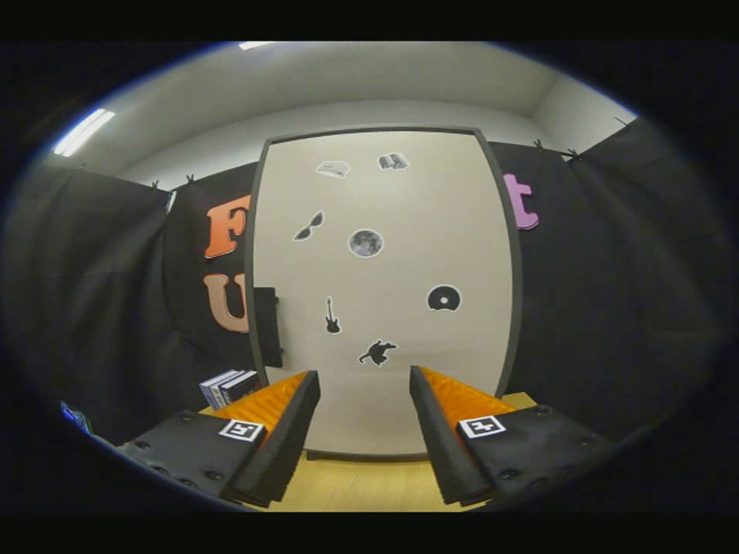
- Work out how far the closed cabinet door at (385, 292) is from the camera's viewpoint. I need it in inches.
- Approx. 12.1 in.
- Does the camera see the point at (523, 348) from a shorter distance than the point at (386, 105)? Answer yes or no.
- Yes.
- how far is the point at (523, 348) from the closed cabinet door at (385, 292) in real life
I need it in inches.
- Approx. 28.0 in.
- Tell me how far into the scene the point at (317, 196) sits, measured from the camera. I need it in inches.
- Approx. 12.7 in.
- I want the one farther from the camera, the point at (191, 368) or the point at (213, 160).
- The point at (213, 160).
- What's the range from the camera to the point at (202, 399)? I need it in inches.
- Approx. 33.2 in.
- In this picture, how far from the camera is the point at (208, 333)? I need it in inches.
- Approx. 35.7 in.
